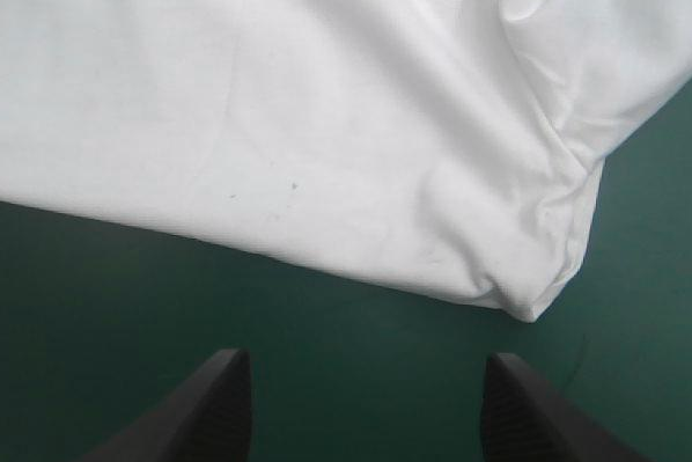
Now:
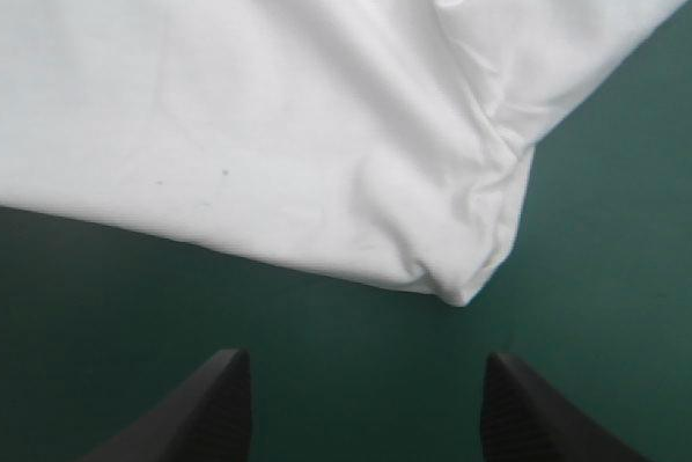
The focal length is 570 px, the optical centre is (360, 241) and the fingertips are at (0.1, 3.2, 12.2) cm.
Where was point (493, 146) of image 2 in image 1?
[562, 159]
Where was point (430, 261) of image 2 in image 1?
[498, 276]
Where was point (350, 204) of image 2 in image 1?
[416, 217]
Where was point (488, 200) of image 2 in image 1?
[558, 214]
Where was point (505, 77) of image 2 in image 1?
[573, 89]
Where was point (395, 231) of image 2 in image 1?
[462, 244]
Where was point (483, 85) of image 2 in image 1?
[550, 97]
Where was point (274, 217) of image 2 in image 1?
[342, 229]
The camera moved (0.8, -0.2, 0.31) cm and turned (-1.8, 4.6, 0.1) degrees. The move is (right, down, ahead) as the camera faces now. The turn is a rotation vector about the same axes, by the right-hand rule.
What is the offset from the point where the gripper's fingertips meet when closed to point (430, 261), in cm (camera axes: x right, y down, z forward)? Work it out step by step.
Same point in image 1: (498, 276)
Lens distortion: small
With the camera's turn undone = (498, 276) rotated by (1.8, -4.6, -0.1) degrees = (450, 257)
Parallax in x = 450 - 430 = 20 px
Pixels from centre = 450 - 360 = 90 px
Depth = (focal length * move right - pixels from centre * move ahead) / parallax = (570 * 0.8 - 90 * 0.31) / 20 = (456 - 27.9) / 20 = 428.1 / 20 = 21.4 cm
Right of the camera = (x - centre x) * depth / focal length = (430 - 360) * 21.4 / 570 = 2.6 cm
Down from the camera = (y - centre y) * depth / focal length = (261 - 241) * 21.4 / 570 = 0.8 cm
Offset = (right, down, depth) - fingertips = (2.6, 0.8, 21.4) - (0.1, 3.2, 12.2) = (2.5, -2.4, 9.2) cm
Between the fingers? no
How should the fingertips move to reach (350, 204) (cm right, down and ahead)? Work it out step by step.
Same point in image 1: (416, 217)
Lens distortion: small
With the camera's turn undone = (416, 217) rotated by (1.8, -4.6, -0.1) degrees = (370, 199)
Parallax in x = 370 - 350 = 20 px
Pixels from centre = 370 - 360 = 10 px
Depth = (focal length * move right - pixels from centre * move ahead) / parallax = (570 * 0.8 - 10 * 0.31) / 20 = (456 - 3.1) / 20 = 452.9 / 20 = 22.6 cm
Right of the camera = (x - centre x) * depth / focal length = (350 - 360) * 22.6 / 570 = -0.4 cm
Down from the camera = (y - centre y) * depth / focal length = (204 - 241) * 22.6 / 570 = -1.5 cm
Offset = (right, down, depth) - fingertips = (-0.4, -1.5, 22.6) - (0.1, 3.2, 12.2) = (-0.5, -4.7, 10.4) cm
Between the fingers? no
